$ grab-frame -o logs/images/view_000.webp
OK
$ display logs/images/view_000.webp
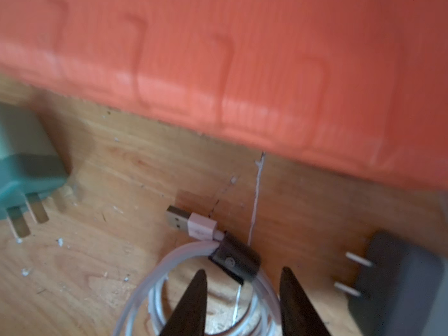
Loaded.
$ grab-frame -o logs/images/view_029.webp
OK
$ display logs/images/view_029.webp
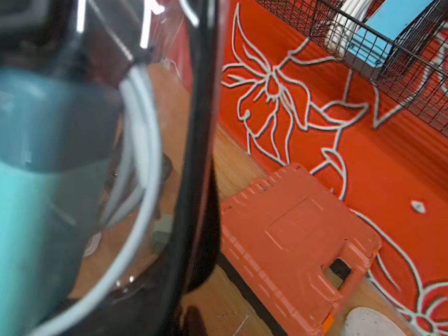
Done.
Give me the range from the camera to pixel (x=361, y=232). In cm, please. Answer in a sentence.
Pixel (x=361, y=232) sits about 59.0 centimeters away.
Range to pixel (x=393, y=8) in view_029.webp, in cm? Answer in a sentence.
It's 42.2 centimeters away.
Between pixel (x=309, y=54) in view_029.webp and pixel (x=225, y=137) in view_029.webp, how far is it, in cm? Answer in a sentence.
I'd say 22.3 centimeters.
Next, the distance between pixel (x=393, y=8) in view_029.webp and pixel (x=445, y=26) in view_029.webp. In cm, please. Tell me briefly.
Estimated: 11.7 centimeters.
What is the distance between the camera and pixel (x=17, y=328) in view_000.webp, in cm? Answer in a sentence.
It's roughly 14.1 centimeters from the lens.
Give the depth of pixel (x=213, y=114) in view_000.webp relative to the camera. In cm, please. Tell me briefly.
Estimated at 6.3 centimeters.
